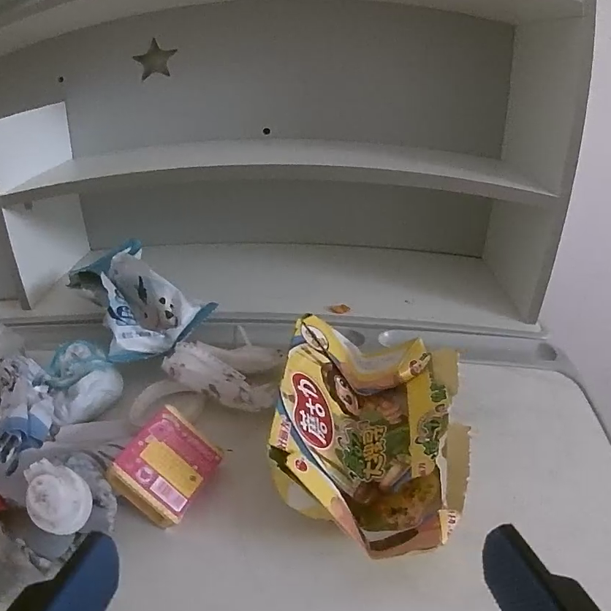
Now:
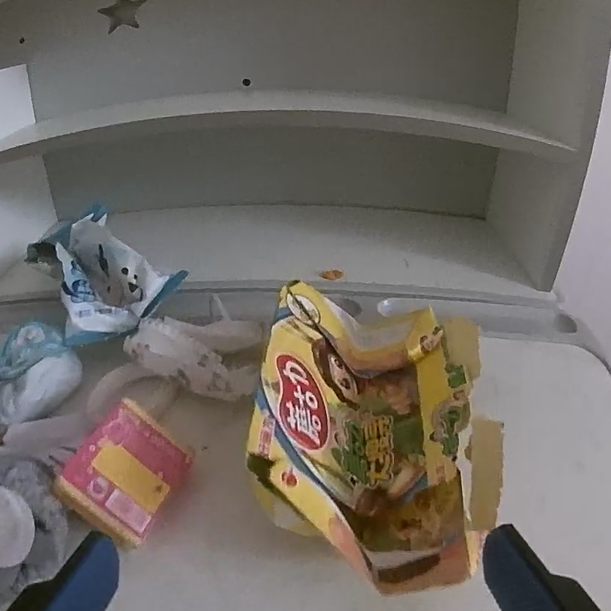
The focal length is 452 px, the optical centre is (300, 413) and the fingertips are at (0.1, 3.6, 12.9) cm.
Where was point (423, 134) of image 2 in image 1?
[423, 186]
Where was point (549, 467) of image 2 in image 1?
[524, 472]
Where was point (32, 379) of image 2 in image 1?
[82, 388]
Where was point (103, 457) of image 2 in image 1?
[149, 451]
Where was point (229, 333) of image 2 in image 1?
[252, 357]
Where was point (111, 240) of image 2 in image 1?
[150, 273]
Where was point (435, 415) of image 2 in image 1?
[420, 424]
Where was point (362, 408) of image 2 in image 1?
[361, 419]
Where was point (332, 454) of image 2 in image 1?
[335, 453]
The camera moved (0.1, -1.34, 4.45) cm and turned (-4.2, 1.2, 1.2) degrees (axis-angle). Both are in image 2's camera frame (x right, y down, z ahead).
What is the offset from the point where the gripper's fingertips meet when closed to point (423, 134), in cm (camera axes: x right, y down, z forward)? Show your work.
Same point in image 1: (423, 186)
Lens distortion: too large to triangulate
Depth by eye ~ 24.3 cm
Right of the camera ~ 8.0 cm
Down from the camera ~ -18.0 cm
Offset = (right, down, depth) - fingertips = (8.0, -18.0, 24.3) - (0.1, 3.6, 12.9) = (7.9, -21.6, 11.4) cm
If I closed now, would that point be between the fingertips? no
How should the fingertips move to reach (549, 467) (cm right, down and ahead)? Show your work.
Same point in image 1: (524, 472)
Lens distortion: too large to triangulate
Depth by eye ~ 20.5 cm
Right of the camera ~ 12.8 cm
Down from the camera ~ 2.8 cm
Offset = (right, down, depth) - fingertips = (12.8, 2.8, 20.5) - (0.1, 3.6, 12.9) = (12.7, -0.8, 7.6) cm
If I closed now, would that point be between the fingertips? no
